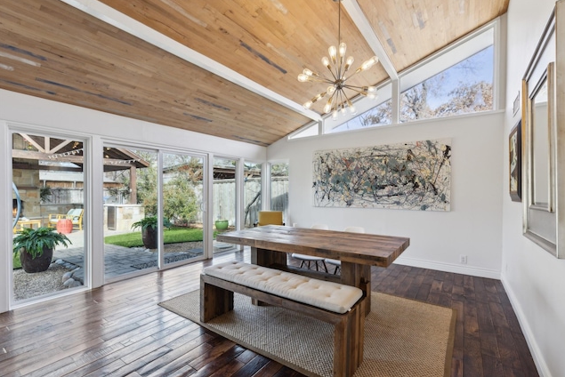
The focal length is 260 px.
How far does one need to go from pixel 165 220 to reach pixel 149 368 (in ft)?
8.85

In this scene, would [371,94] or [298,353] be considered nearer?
[298,353]

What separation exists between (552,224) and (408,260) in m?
3.05

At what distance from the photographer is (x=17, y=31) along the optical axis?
2197mm

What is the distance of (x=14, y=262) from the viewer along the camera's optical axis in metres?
2.90

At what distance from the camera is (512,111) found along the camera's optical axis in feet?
10.2

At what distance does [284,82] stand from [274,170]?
259 centimetres

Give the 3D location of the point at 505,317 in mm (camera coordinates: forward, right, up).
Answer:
(2588, 2236, -1296)

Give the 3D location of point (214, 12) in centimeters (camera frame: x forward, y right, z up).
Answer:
(256, -67, 175)

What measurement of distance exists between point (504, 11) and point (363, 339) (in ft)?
15.7

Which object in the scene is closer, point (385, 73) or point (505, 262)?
point (505, 262)

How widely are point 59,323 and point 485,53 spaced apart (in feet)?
20.8

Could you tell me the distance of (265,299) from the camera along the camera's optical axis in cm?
212

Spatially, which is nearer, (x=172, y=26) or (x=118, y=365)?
(x=118, y=365)

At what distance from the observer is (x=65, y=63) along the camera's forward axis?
2611mm

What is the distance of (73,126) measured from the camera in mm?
3200

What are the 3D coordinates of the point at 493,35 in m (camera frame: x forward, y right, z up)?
(3.83, 3.13, 2.28)

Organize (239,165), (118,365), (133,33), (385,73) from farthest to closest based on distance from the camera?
(239,165) > (385,73) > (133,33) > (118,365)

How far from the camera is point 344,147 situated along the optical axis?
4.99 metres

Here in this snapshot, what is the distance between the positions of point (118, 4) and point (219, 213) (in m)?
3.69

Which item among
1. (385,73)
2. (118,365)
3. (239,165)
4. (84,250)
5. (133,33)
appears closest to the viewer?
(118,365)

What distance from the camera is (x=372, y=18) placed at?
126 inches

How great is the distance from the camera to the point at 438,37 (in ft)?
12.9
